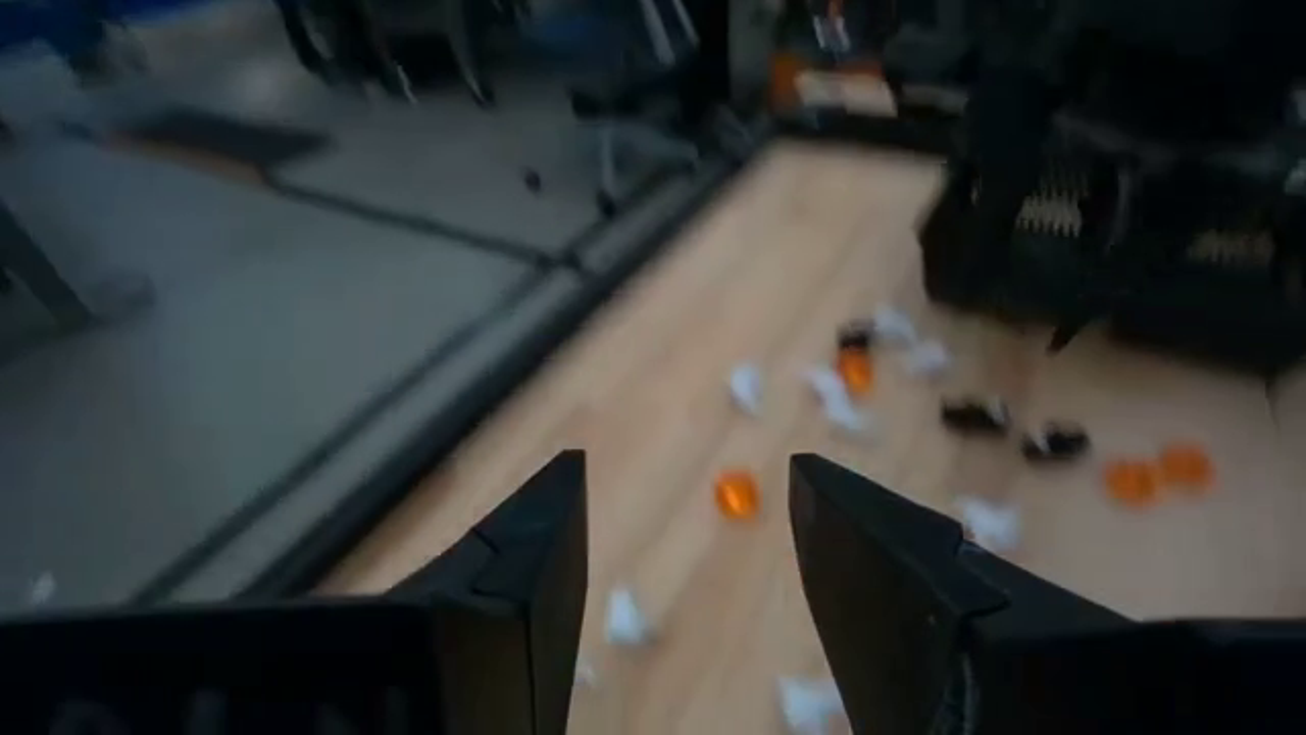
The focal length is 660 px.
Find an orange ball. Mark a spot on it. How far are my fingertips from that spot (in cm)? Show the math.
Where the fingertips would meet: pixel (718, 489), depth ≈ 11.0 cm
Orange ball: pixel (1131, 476), depth ≈ 32.7 cm
Forward = object depth − fingertip depth = 32.7 − 11.0 = 21.7 cm
Right of the fingertips ≈ 22.7 cm
Down from the fingertips ≈ 3.2 cm
Straight-line distance = √(forward² + right² + down²) = √(21.7² + 22.7² + 3.2²) = 31.6 cm
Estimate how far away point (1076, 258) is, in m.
0.394
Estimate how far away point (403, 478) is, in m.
0.350
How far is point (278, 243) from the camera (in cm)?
247.2
